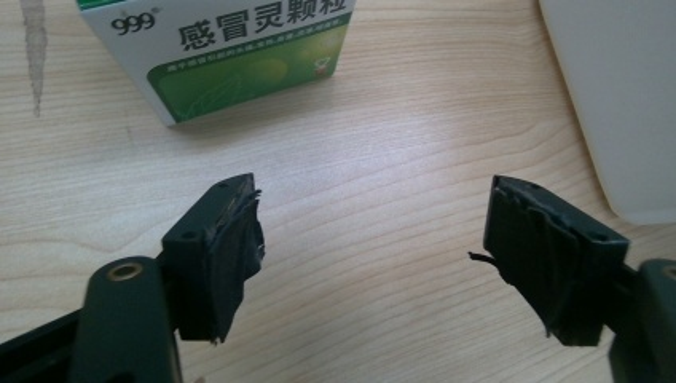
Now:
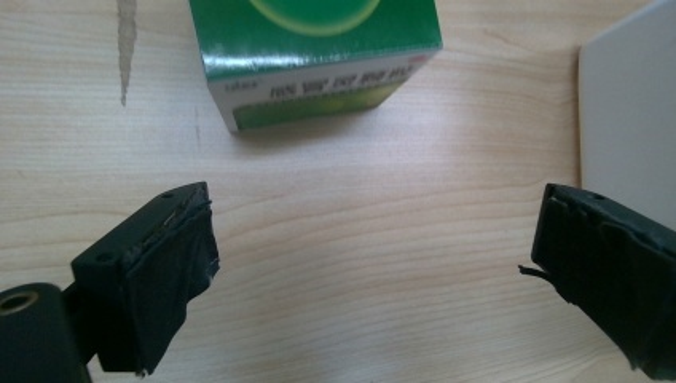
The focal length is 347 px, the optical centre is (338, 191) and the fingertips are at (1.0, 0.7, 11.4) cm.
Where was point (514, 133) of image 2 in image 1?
[489, 81]
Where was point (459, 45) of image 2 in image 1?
[407, 2]
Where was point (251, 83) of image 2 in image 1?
[146, 18]
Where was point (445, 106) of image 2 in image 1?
[406, 64]
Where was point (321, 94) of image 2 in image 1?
[250, 43]
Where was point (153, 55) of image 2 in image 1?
[69, 59]
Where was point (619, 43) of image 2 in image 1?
out of view
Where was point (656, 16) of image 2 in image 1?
out of view
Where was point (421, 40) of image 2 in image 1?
out of view
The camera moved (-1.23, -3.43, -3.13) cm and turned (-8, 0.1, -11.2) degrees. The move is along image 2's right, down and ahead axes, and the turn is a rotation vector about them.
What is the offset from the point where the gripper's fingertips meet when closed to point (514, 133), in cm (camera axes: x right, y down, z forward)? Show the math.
In image 1: (489, 81)
Lens distortion: small
Without the rotation = (489, 81) rotated by (8, -0.1, 11.2) degrees = (520, 59)
Shift in y = 59 − 133 = -74 px
Pixels from centre = 59 − 191 = -132 px
Depth = (focal length × move down − pixels from centre × move ahead) / shift = (347 × (-3.43) − (-132) × (-3.13)) / (-74) = (-1190.21 − 413.16) / (-74) = -1603.37 / (-74) = 21.7 cm
Right of the camera = (x − centre x) × depth / focal length = (514 − 338) × 21.7 / 347 = 11.0 cm
Down from the camera = (y − centre y) × depth / focal length = (133 − 191) × 21.7 / 347 = -3.6 cm
From the fingertips = (right, down, depth) − fingertips = (11.0, -3.6, 21.7) − (1.0, 0.7, 11.4) = (10.0, -4.3, 10.3) cm
Between the fingers? no
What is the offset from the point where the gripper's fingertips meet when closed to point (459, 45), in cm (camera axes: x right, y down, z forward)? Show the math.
In image 1: (407, 2)
Lens distortion: small
Without the rotation = (407, 2) rotated by (8, -0.1, 11.2) degrees = (456, -47)
Shift in y = -47 − 45 = -92 px
Pixels from centre = -47 − 191 = -238 px
Depth = (focal length × move down − pixels from centre × move ahead) / shift = (347 × (-3.43) − (-238) × (-3.13)) / (-92) = (-1190.21 − 744.94) / (-92) = -1935.15 / (-92) = 21.0 cm
Right of the camera ≈ 7.5 cm
Down from the camera ≈ -9.0 cm
From the fingertips = (right, down, depth) − fingertips = (7.5, -9.0, 21.0) − (1.0, 0.7, 11.4) = (6.5, -9.7, 9.6) cm
Between the fingers? no
